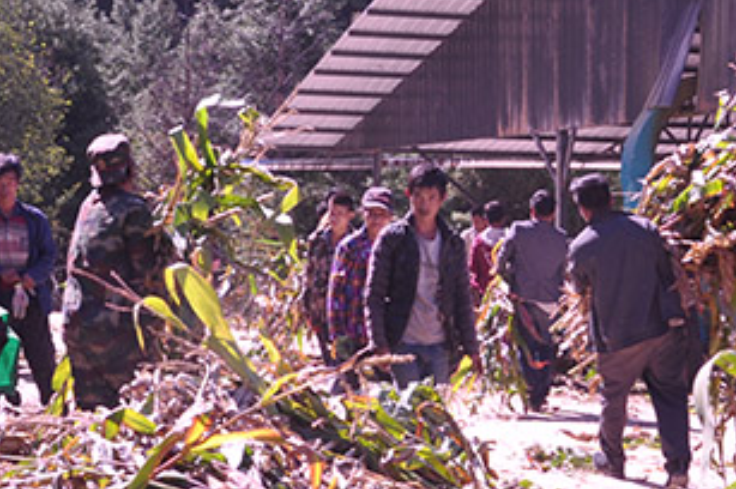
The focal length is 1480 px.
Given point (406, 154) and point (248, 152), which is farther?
point (406, 154)

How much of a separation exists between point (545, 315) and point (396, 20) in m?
9.15

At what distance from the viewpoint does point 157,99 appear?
44113 millimetres

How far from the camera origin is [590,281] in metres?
7.53

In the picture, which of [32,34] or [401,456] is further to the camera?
[32,34]

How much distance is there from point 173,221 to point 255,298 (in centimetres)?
65

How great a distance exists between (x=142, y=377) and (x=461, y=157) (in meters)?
21.2

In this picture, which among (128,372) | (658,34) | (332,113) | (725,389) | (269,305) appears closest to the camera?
(725,389)

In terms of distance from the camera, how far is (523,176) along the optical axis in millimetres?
40491

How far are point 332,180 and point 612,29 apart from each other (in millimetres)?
22759

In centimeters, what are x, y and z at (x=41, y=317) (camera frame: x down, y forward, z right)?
(42, 845, -185)

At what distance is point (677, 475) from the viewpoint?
25.1ft

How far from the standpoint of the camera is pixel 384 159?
25757 mm

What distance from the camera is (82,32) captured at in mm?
42846

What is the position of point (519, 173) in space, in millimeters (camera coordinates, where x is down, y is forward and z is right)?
(-1940, 40686, 4158)

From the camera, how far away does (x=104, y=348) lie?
21.1ft

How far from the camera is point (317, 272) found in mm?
9321

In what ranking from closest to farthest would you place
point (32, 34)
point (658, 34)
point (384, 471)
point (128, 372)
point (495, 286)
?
1. point (384, 471)
2. point (128, 372)
3. point (495, 286)
4. point (658, 34)
5. point (32, 34)

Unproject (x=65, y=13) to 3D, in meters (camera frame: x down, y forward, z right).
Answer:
(-6.59, 42.89, -8.62)

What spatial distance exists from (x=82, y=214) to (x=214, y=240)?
0.90m

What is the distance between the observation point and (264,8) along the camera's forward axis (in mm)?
49168

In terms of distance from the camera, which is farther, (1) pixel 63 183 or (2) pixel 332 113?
(1) pixel 63 183

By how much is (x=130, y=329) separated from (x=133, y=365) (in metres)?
0.16
